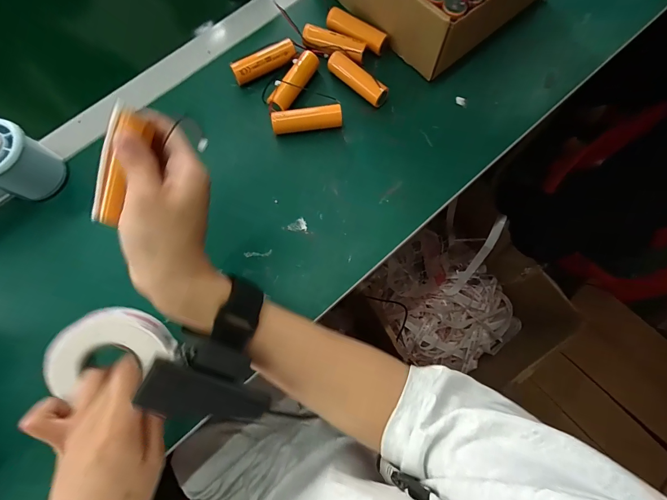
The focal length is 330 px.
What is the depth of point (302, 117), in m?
0.334
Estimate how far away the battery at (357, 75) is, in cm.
35.7
